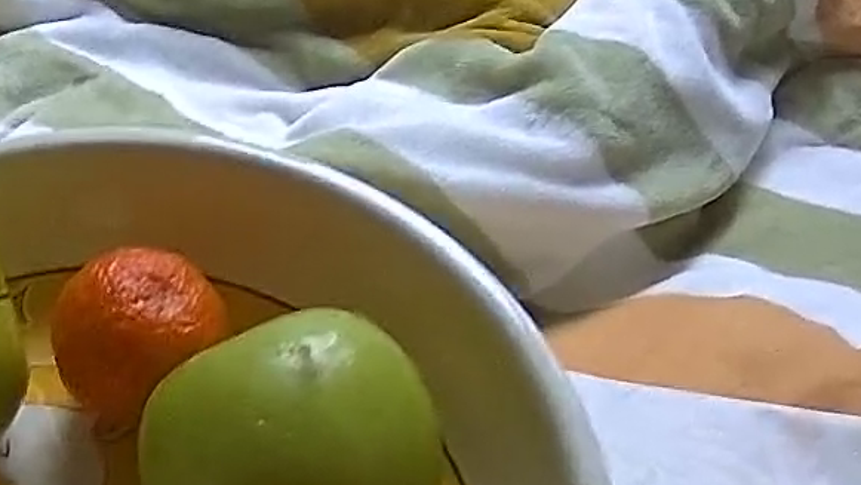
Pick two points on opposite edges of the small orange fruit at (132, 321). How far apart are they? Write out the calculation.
Physical size ≈ 3.3 cm
Edge pixels: (67, 384), (193, 264)
Apparent size = √((193 − 67)² + (384 − 264)²) = 174 px
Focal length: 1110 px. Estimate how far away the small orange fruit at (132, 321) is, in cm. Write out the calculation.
Distance = focal length × physical size / apparent size = 1110 × 3.3 / 174 = 21.1 cm
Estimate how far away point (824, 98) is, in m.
0.584
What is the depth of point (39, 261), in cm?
23.6
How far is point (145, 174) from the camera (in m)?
0.230
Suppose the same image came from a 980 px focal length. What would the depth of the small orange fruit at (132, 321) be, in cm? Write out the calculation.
Distance = focal length × physical size / apparent size = 980 × 3.3 / 174 = 18.6 cm
